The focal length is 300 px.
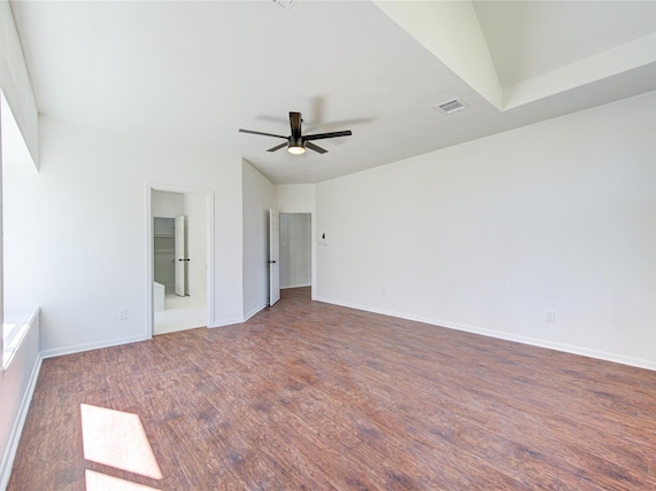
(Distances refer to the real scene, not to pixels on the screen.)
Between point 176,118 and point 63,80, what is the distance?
0.99 m

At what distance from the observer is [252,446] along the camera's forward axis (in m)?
1.86

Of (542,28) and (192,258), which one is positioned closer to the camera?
(542,28)

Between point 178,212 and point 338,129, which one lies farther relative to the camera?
point 178,212

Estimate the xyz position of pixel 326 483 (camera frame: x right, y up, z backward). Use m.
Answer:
(-0.01, -1.26, -1.57)

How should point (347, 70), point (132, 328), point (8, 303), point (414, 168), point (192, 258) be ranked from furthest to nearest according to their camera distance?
point (192, 258) > point (414, 168) > point (132, 328) > point (8, 303) > point (347, 70)

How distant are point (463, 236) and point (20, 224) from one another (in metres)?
5.47

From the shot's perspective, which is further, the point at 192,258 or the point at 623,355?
the point at 192,258

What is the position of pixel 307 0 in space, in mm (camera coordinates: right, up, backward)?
(-129, 1519, -1831)

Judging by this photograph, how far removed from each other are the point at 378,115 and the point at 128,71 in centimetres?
246

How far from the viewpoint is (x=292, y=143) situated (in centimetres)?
334

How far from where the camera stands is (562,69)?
2.99 m

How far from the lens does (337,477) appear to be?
63.3 inches

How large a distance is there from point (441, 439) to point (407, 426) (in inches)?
9.2

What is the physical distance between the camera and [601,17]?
8.54 feet

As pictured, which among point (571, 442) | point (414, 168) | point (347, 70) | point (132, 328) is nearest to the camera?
point (571, 442)

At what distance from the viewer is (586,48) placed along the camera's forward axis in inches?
110

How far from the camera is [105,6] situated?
1.86 metres

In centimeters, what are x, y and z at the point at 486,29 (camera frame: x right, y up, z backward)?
(160, 219, -300)

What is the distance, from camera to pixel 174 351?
3.53m

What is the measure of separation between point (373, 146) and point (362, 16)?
2547mm

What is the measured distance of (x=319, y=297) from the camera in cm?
674

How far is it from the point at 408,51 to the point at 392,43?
0.17m
